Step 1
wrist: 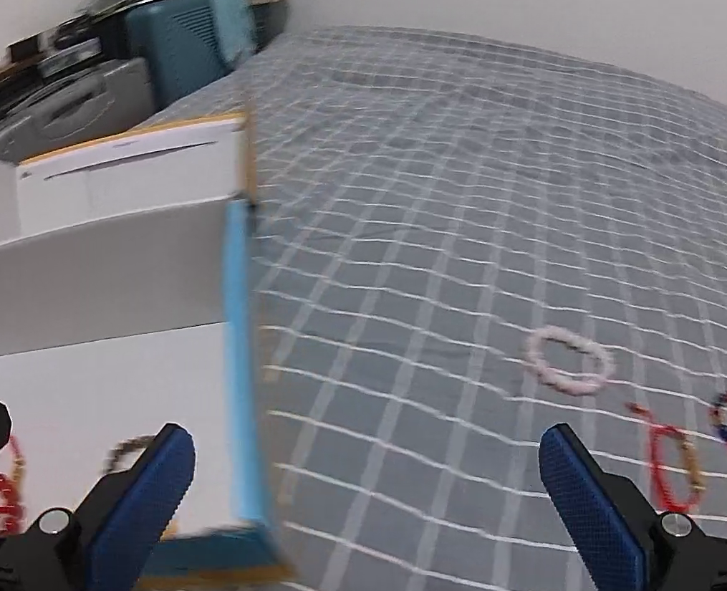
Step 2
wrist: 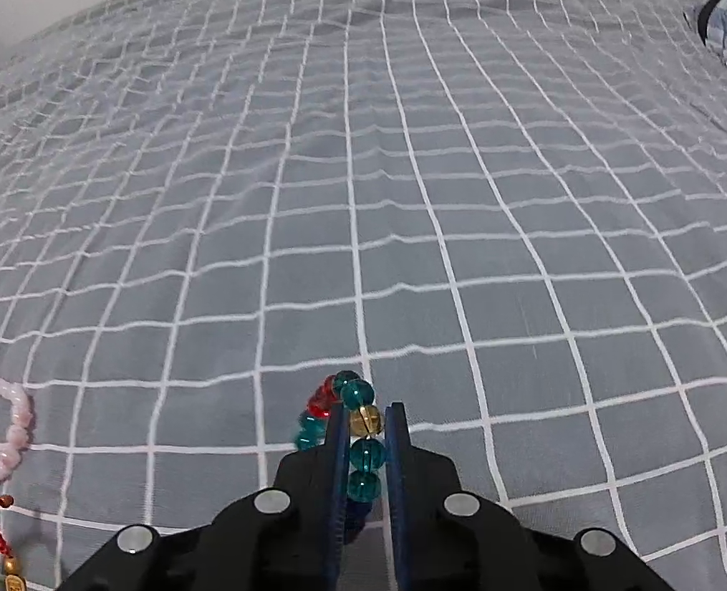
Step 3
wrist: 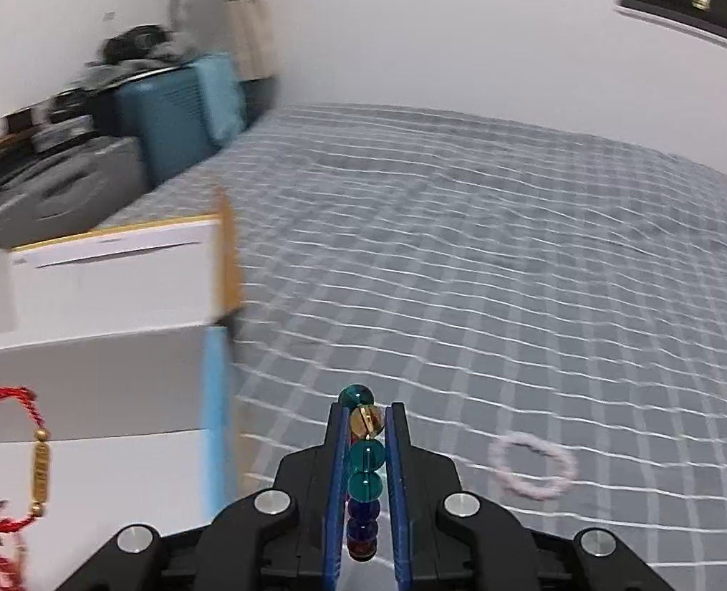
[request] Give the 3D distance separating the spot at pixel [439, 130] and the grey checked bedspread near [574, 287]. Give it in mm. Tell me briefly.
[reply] roughly 619 millimeters
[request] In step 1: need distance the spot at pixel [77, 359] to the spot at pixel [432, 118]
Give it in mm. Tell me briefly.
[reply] Roughly 671 millimeters.
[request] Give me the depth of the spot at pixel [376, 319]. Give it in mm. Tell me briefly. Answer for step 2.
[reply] About 209 millimeters from the camera.
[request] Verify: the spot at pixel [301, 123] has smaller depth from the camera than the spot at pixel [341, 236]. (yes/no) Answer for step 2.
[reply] No
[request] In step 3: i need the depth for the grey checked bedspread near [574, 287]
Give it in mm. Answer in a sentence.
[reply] The camera is 589 millimeters from the grey checked bedspread near [574, 287].
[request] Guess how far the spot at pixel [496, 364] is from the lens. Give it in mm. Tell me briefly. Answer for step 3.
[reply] Maybe 454 millimeters.
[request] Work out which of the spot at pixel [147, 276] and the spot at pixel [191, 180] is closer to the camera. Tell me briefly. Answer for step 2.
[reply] Closer: the spot at pixel [147, 276]
